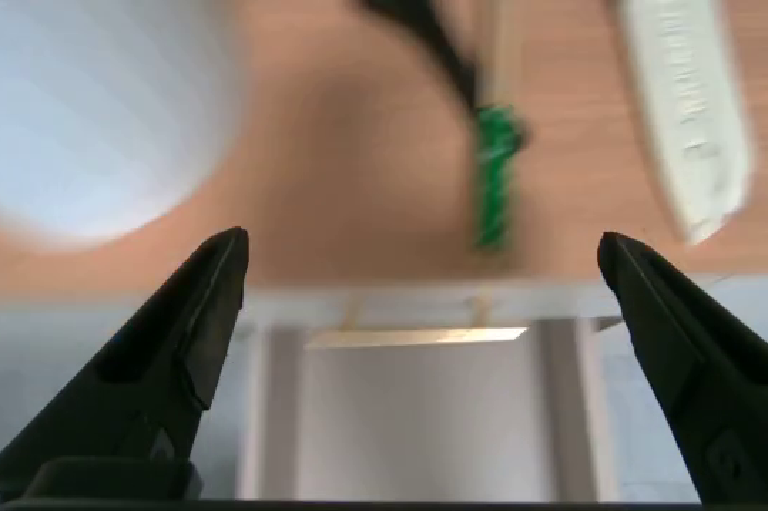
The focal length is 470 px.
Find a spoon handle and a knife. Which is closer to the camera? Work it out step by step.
Spoon handle: at (435, 46), depth: about 26.4 cm
Knife: at (687, 114), depth: about 23.5 cm
Depths: 23.5 < 26.4
Closer to the camera: knife
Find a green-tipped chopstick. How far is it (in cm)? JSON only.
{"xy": [495, 192], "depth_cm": 23.1}
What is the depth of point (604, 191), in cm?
22.5
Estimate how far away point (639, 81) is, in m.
0.241
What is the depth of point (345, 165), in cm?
24.5
